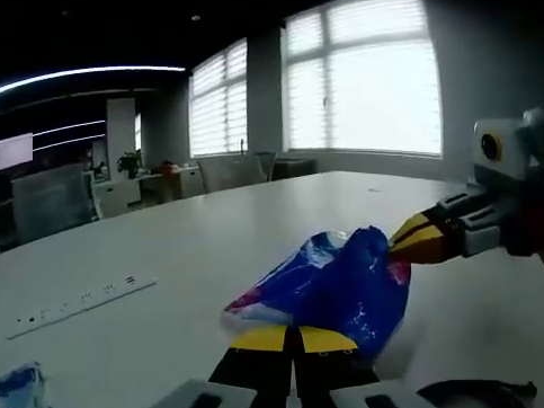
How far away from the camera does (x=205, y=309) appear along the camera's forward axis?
0.865 ft

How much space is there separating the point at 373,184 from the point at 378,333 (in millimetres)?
1086

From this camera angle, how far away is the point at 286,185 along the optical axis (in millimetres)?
1135

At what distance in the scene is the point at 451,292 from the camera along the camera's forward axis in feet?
0.768

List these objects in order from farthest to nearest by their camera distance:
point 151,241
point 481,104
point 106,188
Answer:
point 106,188 → point 481,104 → point 151,241

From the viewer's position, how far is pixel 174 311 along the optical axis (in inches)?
10.10

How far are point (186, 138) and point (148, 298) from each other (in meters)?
4.579

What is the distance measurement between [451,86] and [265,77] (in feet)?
7.052

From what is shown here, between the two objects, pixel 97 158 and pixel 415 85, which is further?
pixel 97 158

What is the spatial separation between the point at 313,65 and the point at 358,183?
1.803 meters

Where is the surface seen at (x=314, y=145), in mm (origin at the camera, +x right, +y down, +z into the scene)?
(444, -617, 2461)

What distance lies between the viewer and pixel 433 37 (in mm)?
1297

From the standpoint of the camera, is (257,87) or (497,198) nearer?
(497,198)

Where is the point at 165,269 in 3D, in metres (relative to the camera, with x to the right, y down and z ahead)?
(-0.182, 0.107, 0.363)

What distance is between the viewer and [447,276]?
0.269m

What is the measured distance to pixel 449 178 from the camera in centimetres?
150.7

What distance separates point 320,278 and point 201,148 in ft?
14.476

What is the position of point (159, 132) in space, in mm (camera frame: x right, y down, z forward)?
(-2751, -1724, 5162)

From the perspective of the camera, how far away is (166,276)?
1.126ft

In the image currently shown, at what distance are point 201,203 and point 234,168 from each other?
0.747 metres

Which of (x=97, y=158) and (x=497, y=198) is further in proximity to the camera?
(x=97, y=158)

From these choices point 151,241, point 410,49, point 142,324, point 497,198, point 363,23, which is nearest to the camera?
point 497,198

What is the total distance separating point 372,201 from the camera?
2.448 feet
